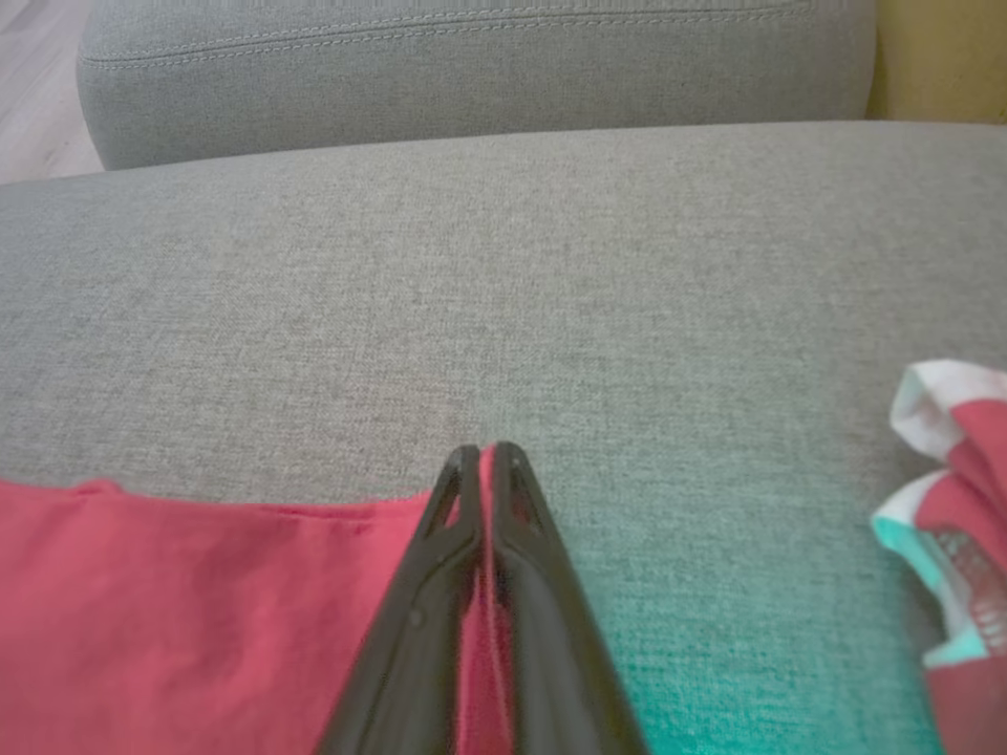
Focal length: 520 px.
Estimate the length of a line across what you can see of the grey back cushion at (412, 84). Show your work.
Physical size ≈ 51.9 cm
Edges: (78, 84), (869, 84)
Size in pixels = 869 - 78 = 791 px
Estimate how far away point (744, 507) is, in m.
0.105
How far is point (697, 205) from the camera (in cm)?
15.5
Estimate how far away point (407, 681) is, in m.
0.058
